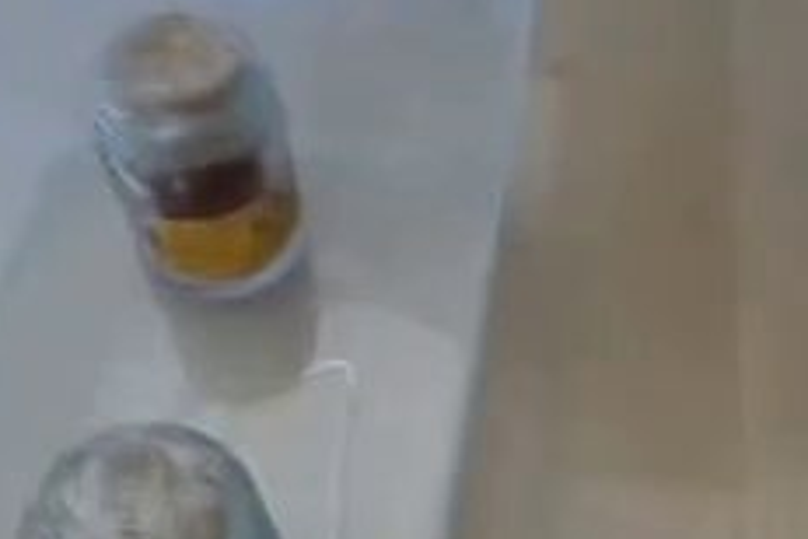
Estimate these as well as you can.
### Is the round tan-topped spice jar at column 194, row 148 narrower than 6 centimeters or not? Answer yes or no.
yes

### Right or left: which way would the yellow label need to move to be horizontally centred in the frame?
right

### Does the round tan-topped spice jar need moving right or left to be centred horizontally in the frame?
right

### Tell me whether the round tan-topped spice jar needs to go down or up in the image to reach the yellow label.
down

